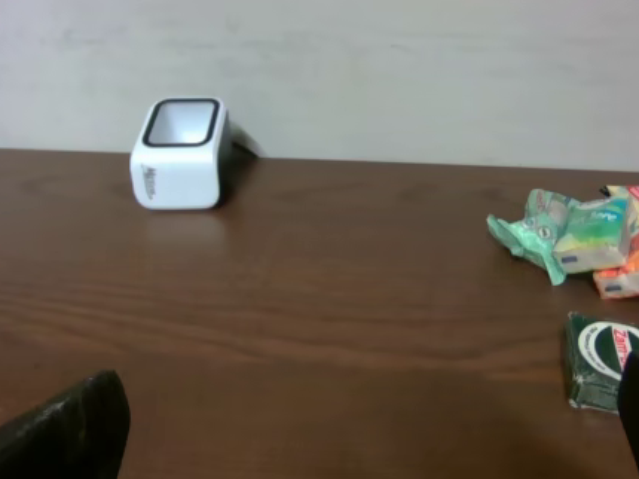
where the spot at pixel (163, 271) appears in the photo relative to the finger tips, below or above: Above.
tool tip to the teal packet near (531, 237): 36 centimeters.
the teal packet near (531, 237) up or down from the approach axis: Down.
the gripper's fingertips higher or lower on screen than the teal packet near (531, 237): Lower.
